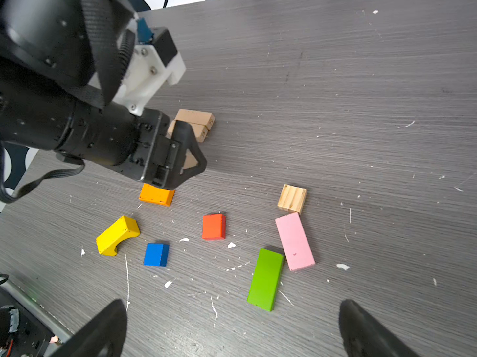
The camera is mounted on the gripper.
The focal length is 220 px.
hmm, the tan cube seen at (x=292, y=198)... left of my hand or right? The tan cube seen at (x=292, y=198) lies to the gripper's right.
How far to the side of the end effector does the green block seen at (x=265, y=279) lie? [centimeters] The lateral shift required before the jaws line up with the green block seen at (x=265, y=279) is 3.9 centimeters to the right.
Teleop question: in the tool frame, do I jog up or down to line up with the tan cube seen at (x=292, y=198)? To aim directly at the tan cube seen at (x=292, y=198), the end effector must shift, in its own frame, down.
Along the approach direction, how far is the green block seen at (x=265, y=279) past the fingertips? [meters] The approach-axis offset between the TCP and the green block seen at (x=265, y=279) is 0.119 meters.
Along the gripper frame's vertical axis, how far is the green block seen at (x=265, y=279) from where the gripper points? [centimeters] The up/down offset of the green block seen at (x=265, y=279) from the tool axis, in the end effector's frame, is 12.1 centimeters down.
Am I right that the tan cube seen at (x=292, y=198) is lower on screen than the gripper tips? No.
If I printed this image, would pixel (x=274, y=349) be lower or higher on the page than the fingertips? Pixel (x=274, y=349) is lower in the image.
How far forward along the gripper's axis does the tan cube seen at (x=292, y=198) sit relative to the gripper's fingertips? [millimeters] The along-axis distance from the fingertips to the tan cube seen at (x=292, y=198) works out to 179 millimeters.
